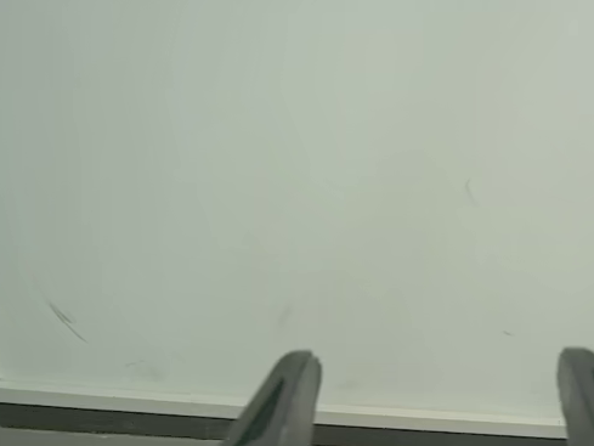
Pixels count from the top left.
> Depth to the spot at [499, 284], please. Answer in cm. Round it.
From the lens, the spot at [499, 284] is about 68 cm away.
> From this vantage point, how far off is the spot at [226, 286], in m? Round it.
From where the picture was taken, the spot at [226, 286] is about 0.73 m away.
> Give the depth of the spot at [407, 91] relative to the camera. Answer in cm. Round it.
From where the picture was taken, the spot at [407, 91] is about 62 cm away.
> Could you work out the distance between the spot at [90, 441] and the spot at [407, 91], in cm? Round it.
As the crow flies, the spot at [90, 441] to the spot at [407, 91] is 61 cm.
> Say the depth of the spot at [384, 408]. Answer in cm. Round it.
From the lens, the spot at [384, 408] is about 77 cm away.
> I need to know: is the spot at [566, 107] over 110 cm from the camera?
No.
